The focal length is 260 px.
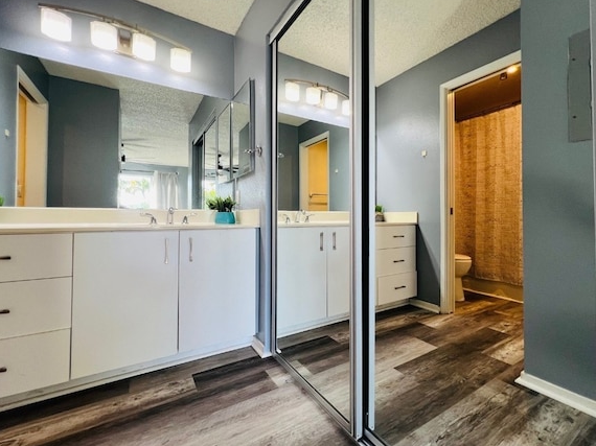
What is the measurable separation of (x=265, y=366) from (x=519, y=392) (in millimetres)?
1342

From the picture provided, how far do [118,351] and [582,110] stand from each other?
2448 millimetres

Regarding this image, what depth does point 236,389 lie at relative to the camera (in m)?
1.42

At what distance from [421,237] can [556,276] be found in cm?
131

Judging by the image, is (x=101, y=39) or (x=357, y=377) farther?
(x=101, y=39)

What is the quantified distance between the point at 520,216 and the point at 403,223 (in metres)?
1.23

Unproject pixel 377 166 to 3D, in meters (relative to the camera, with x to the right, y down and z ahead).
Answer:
(0.83, -0.58, 2.63)

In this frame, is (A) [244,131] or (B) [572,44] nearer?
(B) [572,44]

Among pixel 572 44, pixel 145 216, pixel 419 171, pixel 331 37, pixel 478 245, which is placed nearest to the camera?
pixel 572 44

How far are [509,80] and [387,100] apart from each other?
116 cm

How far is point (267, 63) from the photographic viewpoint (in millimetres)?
1774

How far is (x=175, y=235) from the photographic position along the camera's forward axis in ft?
5.22

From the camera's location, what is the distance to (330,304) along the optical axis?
1918 millimetres

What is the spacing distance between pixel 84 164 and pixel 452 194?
2877 mm

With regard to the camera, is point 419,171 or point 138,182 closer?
point 138,182

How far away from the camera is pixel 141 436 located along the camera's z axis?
114cm

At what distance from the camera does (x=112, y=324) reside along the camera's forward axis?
144 cm

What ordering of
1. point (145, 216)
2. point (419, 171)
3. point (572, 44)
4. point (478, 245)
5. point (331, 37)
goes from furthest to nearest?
point (478, 245) > point (419, 171) > point (145, 216) > point (331, 37) > point (572, 44)

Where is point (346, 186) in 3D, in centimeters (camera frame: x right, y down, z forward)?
(26, -19, 134)

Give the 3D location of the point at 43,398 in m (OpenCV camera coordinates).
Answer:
(-1.23, 0.85, 1.38)

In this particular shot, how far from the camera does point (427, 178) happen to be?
2.42 meters

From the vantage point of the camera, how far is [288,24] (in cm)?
161

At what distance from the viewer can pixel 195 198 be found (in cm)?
215
